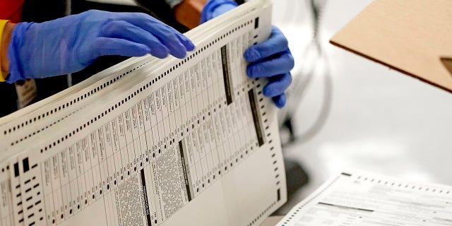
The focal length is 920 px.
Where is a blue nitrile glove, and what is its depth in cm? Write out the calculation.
Pixel: (88, 42)
Edges: (8, 52), (187, 38)
Span in the image = sqrt((187 - 8)**2 + (52 - 38)**2) = 180 px
True span ~ 21.0 cm
Depth = focal length * true span / span in the image = 920 * 21.0 / 180 = 107.3 cm
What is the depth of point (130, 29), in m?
1.052
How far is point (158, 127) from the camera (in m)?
1.106
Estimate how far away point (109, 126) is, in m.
1.038
